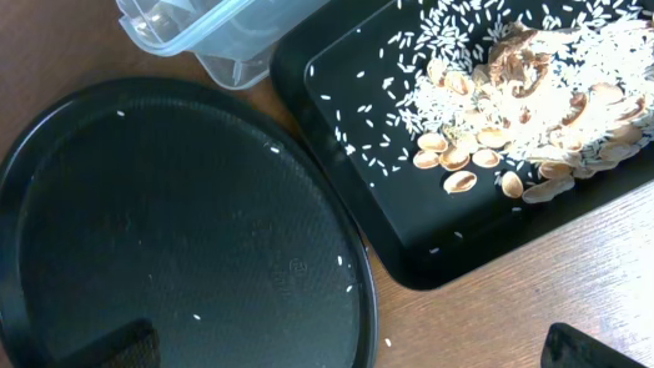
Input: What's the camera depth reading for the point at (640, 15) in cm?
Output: 23.6 cm
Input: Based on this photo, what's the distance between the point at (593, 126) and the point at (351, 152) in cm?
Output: 15.9 cm
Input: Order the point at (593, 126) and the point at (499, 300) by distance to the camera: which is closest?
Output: The point at (593, 126)
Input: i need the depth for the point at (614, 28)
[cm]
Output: 24.0 cm
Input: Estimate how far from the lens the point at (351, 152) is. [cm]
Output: 29.6 cm
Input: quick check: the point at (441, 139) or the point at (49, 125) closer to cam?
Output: The point at (441, 139)
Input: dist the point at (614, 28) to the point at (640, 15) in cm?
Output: 1.5 cm
